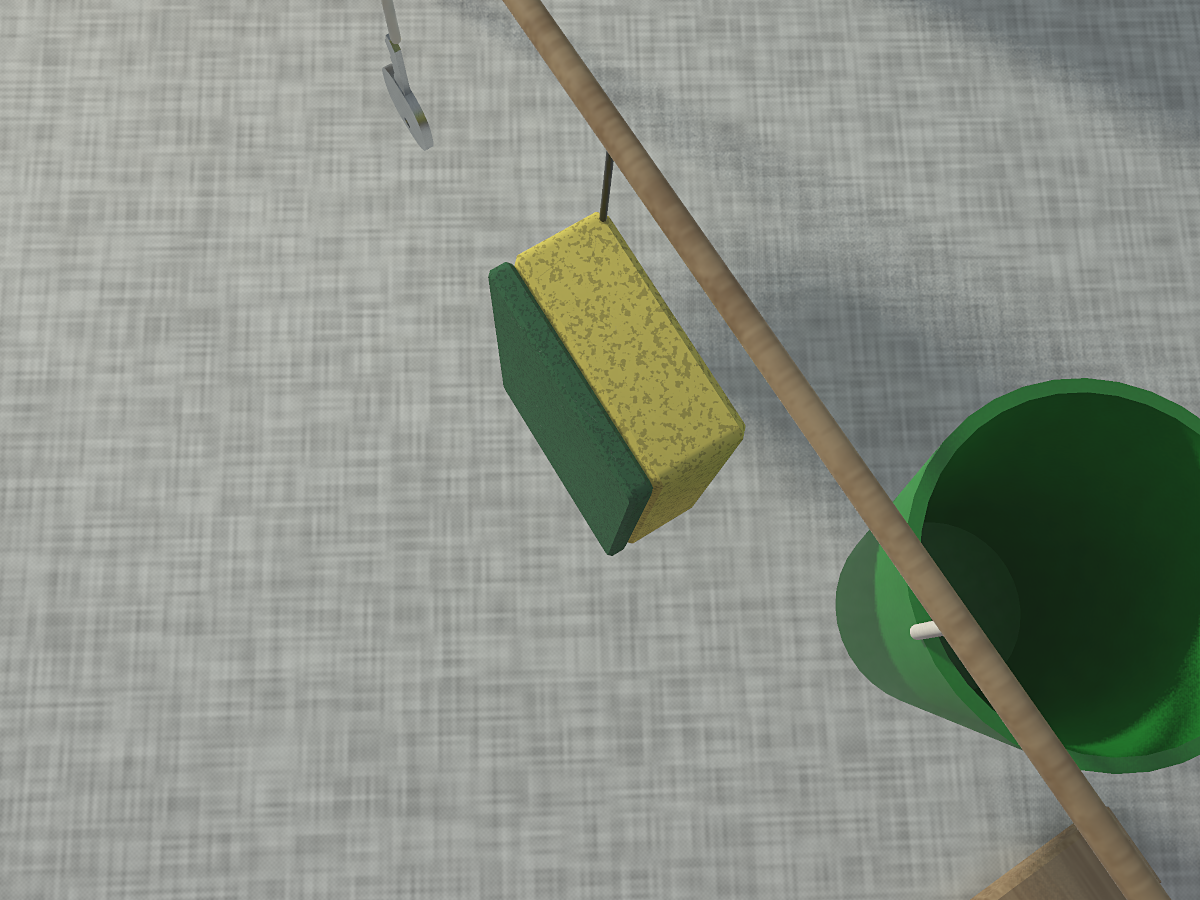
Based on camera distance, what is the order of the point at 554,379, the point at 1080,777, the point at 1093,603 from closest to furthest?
1. the point at 1080,777
2. the point at 554,379
3. the point at 1093,603

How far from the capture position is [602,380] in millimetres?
243

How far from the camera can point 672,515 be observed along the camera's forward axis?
0.32 m

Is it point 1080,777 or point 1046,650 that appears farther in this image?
point 1046,650

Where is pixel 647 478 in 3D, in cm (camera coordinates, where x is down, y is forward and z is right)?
(0.6, 24.0, 1.0)

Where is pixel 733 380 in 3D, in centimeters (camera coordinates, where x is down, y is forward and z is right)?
(-2.7, 43.5, 5.2)

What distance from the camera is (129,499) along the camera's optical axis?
0.41 meters

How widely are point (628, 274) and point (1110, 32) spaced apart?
33.9cm

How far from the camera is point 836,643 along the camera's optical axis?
41.5 centimetres

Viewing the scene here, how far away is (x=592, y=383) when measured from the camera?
24.4cm

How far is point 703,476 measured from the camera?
0.27m

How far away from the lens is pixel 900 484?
429 mm

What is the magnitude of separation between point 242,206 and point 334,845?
0.24 m

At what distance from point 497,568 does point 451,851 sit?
10.0 centimetres

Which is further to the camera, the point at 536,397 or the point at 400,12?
the point at 400,12

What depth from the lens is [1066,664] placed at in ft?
0.93

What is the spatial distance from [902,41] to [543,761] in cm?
32.6
